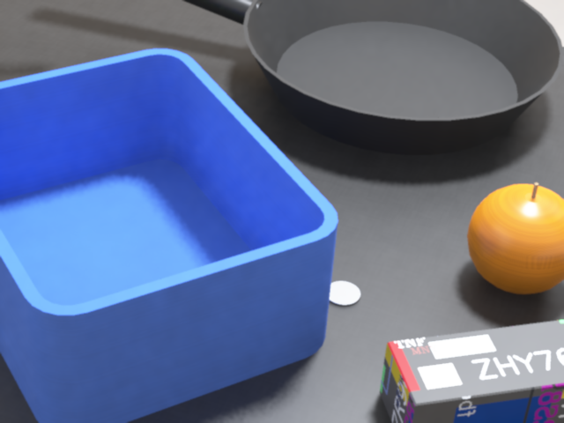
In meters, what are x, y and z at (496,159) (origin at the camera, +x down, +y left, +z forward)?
(-0.037, -0.153, 0.867)

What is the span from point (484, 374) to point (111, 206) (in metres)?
0.281

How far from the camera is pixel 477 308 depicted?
29.07 inches

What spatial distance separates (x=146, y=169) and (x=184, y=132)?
40 millimetres

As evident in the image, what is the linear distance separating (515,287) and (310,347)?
0.132 metres

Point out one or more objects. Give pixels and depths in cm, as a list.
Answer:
- coin [344, 293]: 73.9 cm

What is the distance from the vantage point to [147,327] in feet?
2.022

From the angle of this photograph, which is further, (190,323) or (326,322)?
(326,322)

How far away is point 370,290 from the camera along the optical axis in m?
0.746

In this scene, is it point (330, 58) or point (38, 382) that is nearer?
point (38, 382)

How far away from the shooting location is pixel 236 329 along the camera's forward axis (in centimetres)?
65.2

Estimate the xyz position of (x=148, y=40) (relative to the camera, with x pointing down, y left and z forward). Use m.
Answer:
(-0.136, 0.107, 0.974)

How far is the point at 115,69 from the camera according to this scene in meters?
0.779

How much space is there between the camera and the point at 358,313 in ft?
2.392

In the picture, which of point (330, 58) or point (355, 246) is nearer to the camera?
point (355, 246)

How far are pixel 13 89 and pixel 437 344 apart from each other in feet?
0.997

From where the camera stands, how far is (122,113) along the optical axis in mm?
802

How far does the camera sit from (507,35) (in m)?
0.971
